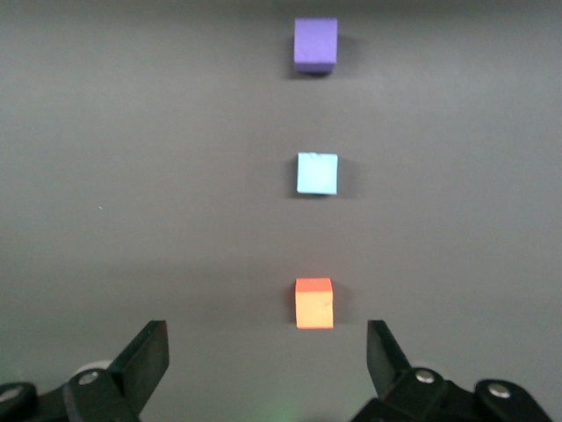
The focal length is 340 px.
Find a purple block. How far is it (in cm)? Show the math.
Pixel: (314, 32)
Endpoints: (294, 45), (336, 45)
Size in pixels = 336 - 294 = 42 px
Real size ≈ 6.1 cm
Distance = focal length · real size / size in pixels = 340 · 6.1 / 42 = 49.4 cm
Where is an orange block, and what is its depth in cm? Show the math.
Pixel: (313, 292)
Endpoints: (313, 279), (314, 328)
Size in pixels = √((314 - 313)² + (328 - 279)²) = 49 px
Real size ≈ 8.2 cm
Distance = focal length · real size / size in pixels = 340 · 8.2 / 49 = 56.9 cm
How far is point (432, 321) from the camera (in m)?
0.606
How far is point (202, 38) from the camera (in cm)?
55.7
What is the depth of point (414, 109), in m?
0.552
